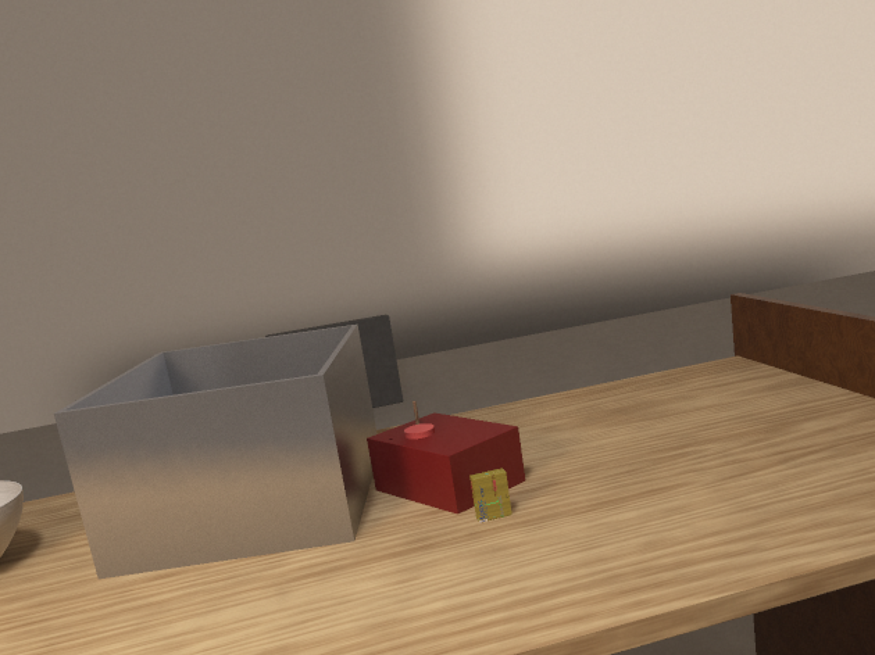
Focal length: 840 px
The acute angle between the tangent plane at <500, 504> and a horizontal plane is 90°.
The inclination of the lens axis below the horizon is 9°.
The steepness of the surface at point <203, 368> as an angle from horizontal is 90°.
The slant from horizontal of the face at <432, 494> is 90°.
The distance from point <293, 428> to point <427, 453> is 177 millimetres.
